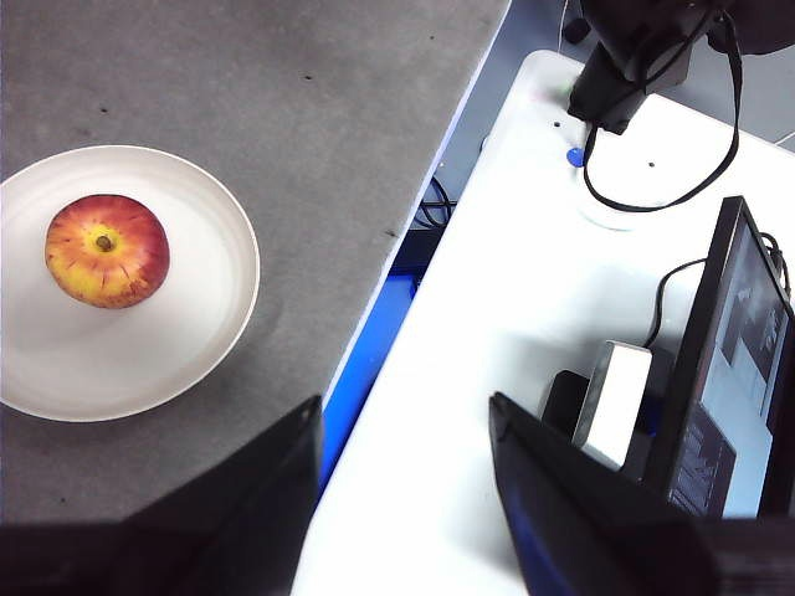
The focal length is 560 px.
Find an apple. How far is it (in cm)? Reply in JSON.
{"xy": [106, 247], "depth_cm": 35.6}
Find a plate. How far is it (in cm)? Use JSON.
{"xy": [81, 363], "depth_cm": 37.8}
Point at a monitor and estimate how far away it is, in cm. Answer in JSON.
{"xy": [722, 458], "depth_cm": 31.8}
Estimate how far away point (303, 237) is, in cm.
43.6
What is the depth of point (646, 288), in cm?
46.9
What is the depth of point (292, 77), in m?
0.485
